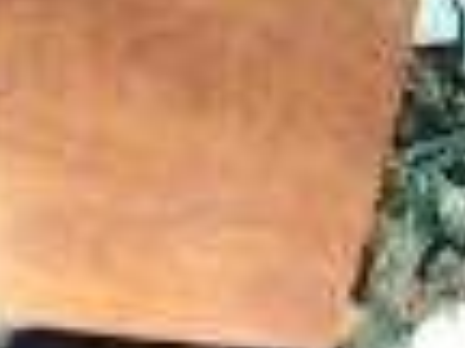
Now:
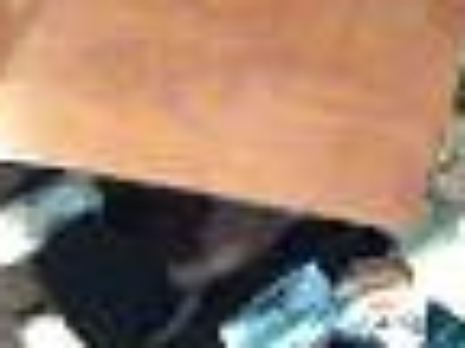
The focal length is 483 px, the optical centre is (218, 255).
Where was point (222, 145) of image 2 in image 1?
[148, 293]
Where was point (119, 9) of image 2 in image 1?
[52, 182]
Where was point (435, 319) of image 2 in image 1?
out of view
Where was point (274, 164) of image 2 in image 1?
[194, 309]
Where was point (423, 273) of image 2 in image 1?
out of view
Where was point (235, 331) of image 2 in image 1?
out of view
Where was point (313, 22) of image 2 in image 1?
[228, 178]
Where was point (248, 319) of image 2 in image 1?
out of view
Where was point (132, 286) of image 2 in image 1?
out of view
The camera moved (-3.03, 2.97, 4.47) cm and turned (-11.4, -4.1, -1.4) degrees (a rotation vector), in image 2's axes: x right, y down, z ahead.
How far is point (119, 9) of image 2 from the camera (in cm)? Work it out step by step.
Same point in image 1: (52, 182)
Lens distortion: too large to triangulate
Depth ≈ 26.0 cm
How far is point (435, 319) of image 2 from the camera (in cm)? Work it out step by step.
Same point in image 1: out of view, so can't triangulate
Depth ≈ 77.4 cm
